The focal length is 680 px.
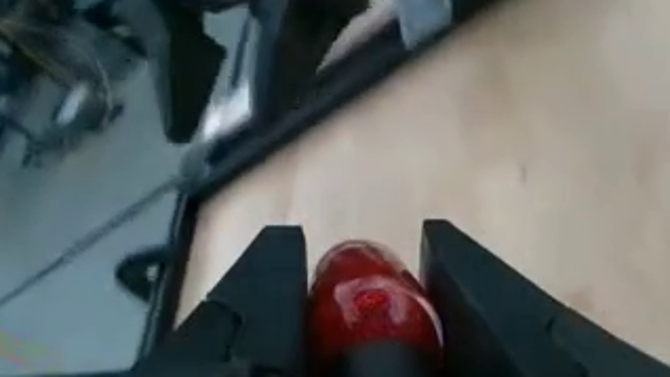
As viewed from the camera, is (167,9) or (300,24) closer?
(300,24)

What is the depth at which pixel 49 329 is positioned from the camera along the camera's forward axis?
3.031 m

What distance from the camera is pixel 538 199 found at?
1.325ft

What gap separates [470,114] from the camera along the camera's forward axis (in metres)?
0.493

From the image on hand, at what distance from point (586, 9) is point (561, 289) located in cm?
21.7

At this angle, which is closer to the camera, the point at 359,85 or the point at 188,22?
the point at 188,22

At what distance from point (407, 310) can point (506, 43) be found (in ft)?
1.512

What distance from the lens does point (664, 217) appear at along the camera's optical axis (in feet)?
1.124

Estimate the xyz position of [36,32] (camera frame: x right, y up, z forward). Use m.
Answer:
(-2.005, 1.044, 4.416)

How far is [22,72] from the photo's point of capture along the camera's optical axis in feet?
14.946

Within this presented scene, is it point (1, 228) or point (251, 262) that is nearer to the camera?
point (251, 262)

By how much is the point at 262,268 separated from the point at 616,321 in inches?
11.23

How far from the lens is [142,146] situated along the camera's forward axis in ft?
11.887

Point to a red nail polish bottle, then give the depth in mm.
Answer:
(367, 314), 82 mm

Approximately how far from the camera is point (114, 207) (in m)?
3.361

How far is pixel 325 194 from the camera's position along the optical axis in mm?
559

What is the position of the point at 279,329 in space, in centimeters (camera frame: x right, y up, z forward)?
(-0.6, -1.4, 7.1)

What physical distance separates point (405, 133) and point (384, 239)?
0.097m
